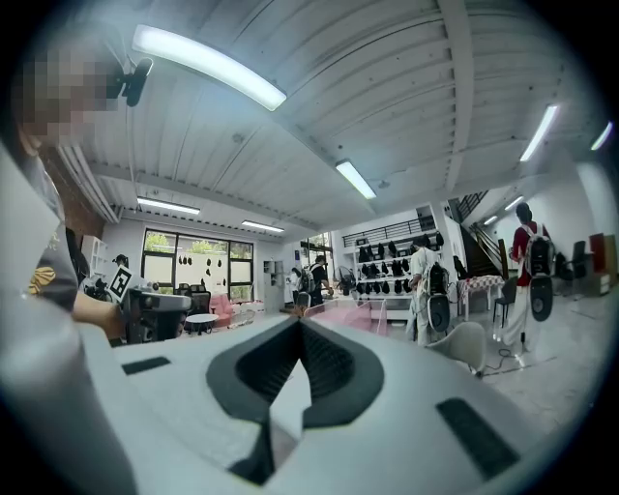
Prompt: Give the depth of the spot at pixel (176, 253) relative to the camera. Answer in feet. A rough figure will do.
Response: 12

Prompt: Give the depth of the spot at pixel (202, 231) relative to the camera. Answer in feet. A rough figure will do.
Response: 14

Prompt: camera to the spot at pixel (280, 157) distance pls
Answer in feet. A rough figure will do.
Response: 6

